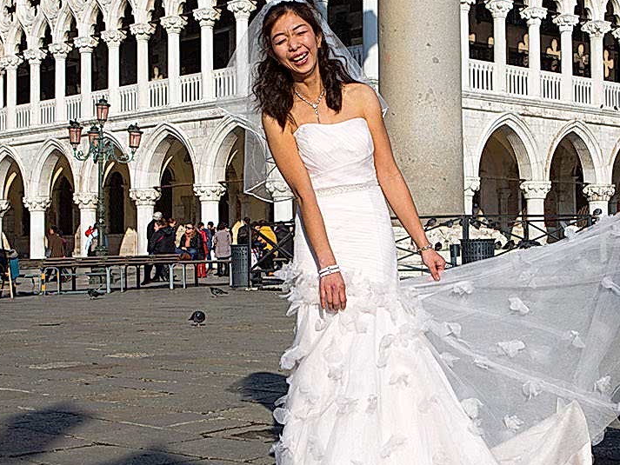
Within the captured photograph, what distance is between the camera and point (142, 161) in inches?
1023

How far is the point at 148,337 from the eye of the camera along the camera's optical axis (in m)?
9.88

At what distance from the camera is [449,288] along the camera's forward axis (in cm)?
393

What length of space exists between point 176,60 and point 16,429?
67.9 feet

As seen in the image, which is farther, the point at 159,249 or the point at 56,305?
the point at 159,249

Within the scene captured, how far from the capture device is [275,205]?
23690 millimetres

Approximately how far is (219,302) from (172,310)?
1.34 metres

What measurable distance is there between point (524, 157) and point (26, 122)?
472 inches

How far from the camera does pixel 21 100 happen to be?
3221 centimetres

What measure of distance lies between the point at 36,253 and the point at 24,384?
23.2m

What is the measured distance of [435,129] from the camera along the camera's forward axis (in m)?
10.2

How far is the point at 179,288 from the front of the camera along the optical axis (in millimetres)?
19206

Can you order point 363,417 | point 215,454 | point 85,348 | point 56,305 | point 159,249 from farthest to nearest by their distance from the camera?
point 159,249, point 56,305, point 85,348, point 215,454, point 363,417

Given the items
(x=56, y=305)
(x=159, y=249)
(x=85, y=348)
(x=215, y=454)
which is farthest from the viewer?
(x=159, y=249)

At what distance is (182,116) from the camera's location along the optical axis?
82.0 feet

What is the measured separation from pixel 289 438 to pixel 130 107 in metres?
23.4

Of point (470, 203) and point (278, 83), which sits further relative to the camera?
point (470, 203)

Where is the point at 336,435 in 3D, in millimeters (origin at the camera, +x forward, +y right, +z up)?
(3588, 76, -579)

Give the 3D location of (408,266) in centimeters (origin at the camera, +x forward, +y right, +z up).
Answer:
(1192, 94, -32)

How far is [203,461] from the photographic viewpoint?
448cm

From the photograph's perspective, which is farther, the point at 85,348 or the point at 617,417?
the point at 85,348

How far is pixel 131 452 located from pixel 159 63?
2456cm

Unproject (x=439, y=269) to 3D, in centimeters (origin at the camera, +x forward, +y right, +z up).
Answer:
(393, 41, -12)
